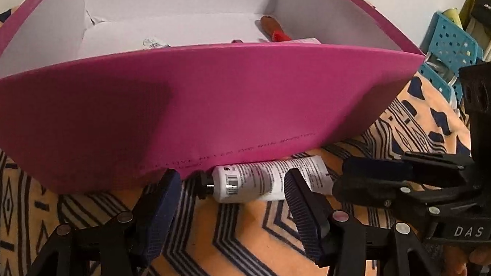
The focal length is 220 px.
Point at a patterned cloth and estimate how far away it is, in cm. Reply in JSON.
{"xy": [233, 267], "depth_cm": 11.2}
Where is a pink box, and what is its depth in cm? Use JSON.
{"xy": [88, 110], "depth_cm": 7.1}
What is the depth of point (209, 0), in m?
0.28
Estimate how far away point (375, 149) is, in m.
0.19
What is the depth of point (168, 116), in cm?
8.9
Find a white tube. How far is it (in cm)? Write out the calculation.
Location: (259, 180)
Edge pixels: (269, 161), (273, 200)
Size in the image = √((273 − 269)² + (200 − 161)²) = 39 px
True size ≈ 2.6 cm
Depth = focal length × true size ÷ size in the image = 220 × 2.6 ÷ 39 = 14.7 cm
